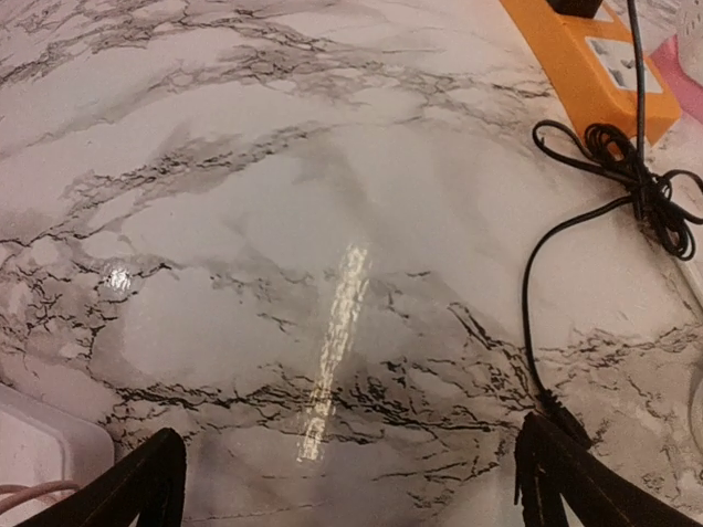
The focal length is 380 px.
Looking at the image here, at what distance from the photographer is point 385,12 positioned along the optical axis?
0.579ft

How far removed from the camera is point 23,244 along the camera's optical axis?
5.43 inches

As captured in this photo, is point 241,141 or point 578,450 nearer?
point 578,450

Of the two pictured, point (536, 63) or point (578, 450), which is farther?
point (536, 63)

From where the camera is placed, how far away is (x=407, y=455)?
11.2 centimetres

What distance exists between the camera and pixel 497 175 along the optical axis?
14.3 cm

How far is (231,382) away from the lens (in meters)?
0.120

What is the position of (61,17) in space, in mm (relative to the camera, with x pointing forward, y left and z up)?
(202, 237, 203)

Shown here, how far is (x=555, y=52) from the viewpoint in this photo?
0.147 metres

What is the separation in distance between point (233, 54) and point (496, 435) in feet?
0.671

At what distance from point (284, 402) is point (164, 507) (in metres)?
0.052

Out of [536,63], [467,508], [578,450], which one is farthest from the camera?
[536,63]

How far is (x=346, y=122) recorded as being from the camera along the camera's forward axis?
0.152m

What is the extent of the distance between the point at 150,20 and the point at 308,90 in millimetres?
136

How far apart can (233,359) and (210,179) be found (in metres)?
0.072

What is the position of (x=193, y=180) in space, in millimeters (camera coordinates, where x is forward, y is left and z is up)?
(145, 64, 34)

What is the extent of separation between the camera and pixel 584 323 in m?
0.124

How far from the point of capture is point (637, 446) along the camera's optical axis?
0.108 m

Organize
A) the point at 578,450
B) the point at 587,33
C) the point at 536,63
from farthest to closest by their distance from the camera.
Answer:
the point at 536,63 > the point at 587,33 > the point at 578,450

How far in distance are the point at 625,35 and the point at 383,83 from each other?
0.433 ft

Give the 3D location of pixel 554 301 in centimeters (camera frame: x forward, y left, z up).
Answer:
(12.7, -7.5, -1.4)

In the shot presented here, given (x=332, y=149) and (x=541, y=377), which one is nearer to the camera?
(x=541, y=377)

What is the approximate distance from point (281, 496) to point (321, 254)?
0.085 meters
